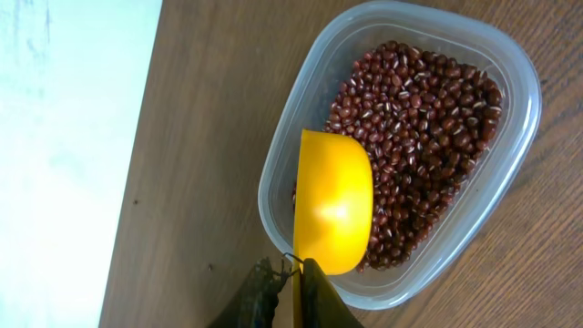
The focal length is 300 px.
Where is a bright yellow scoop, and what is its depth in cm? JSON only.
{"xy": [334, 174], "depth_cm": 11.1}
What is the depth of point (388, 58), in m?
0.18
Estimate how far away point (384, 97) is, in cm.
18.7
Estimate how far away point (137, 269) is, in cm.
47.9
